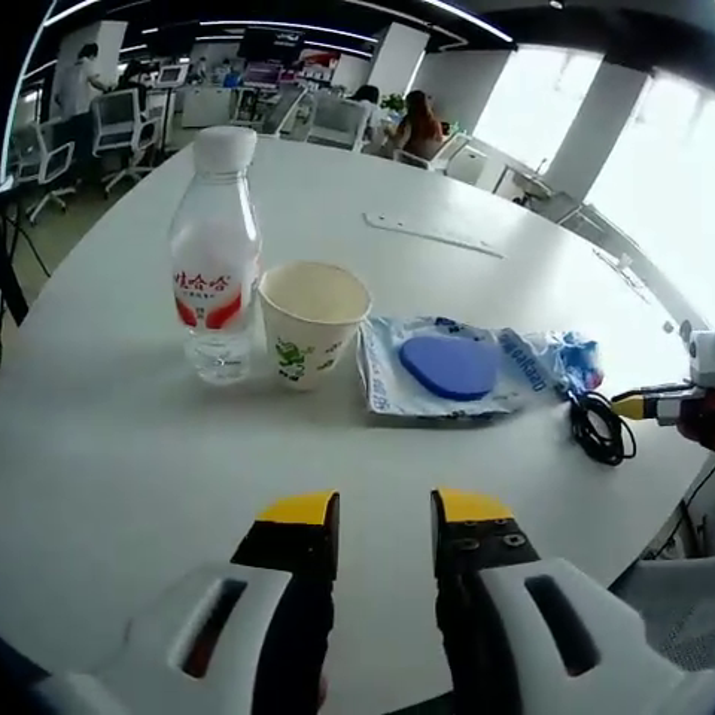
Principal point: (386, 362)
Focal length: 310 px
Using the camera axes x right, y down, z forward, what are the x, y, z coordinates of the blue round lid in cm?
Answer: (6.5, 1.2, 29.0)
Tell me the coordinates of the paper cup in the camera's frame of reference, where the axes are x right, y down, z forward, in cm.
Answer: (-5.2, -3.7, 22.5)
